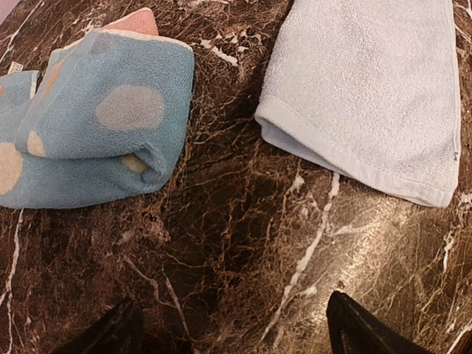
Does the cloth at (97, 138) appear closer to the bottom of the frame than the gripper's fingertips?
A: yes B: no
B
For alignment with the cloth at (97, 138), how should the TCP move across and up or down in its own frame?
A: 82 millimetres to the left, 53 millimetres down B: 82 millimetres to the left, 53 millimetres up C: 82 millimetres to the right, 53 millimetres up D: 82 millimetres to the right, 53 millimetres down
B
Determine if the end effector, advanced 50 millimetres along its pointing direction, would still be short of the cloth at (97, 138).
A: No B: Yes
B
